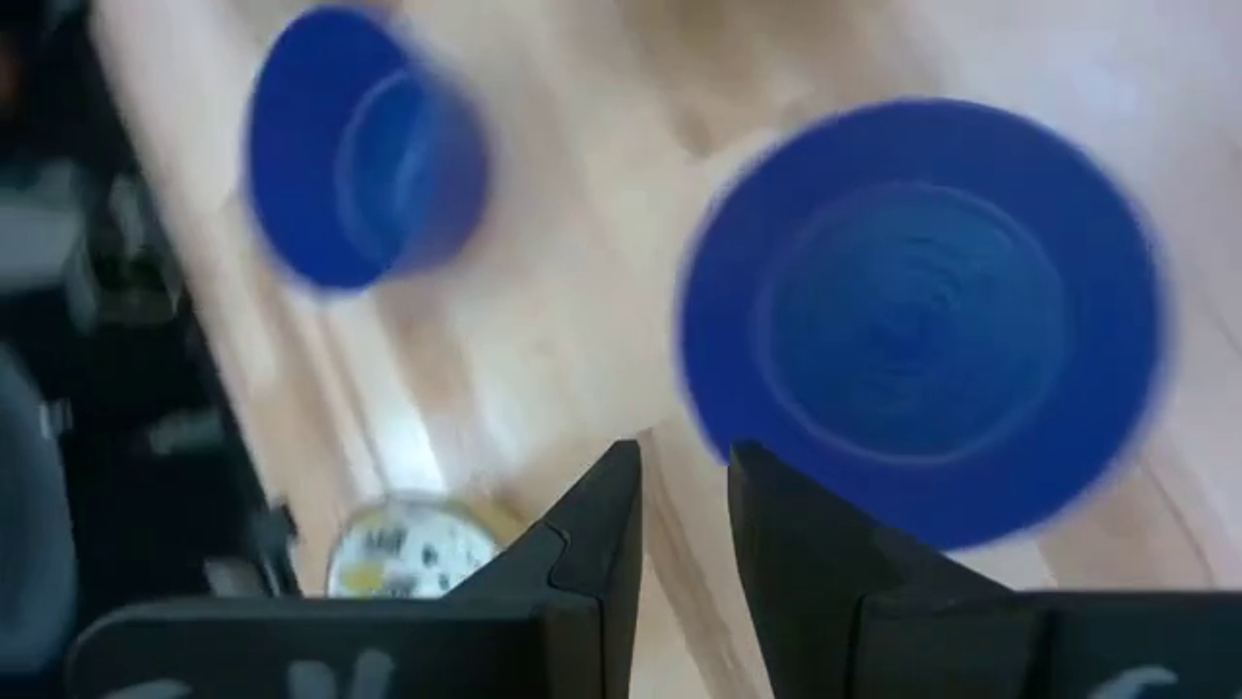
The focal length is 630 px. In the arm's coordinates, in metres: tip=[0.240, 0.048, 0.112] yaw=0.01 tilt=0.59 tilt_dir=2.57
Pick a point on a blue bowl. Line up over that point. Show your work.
Blue bowl: pixel (924, 311)
Going straight down, the gripper lands at: (825, 393)
Offset right in the picture: about 0.030 m
Offset up in the picture: about 0.027 m
Picture right, in the arm's axes = (cos(yaw), sin(yaw)) = (cos(0.01), sin(0.01)) = (1.000, 0.010)
Picture up, in the arm's axes = (-sin(yaw), cos(yaw)) = (-0.010, 1.000)
Move = offset right * picture right + offset up * picture up = 0.030 * (1.000, 0.010) + 0.027 * (-0.010, 1.000) = (0.030, 0.027) m
Goal = tip + move = (0.240, 0.048) + (0.030, 0.027) = (0.270, 0.075) m
Length of the move = sqrt(0.030^2 + 0.027^2) = 0.040 m
Lined up already (within 0.02 m)? 0.040 >= 0.02, so no
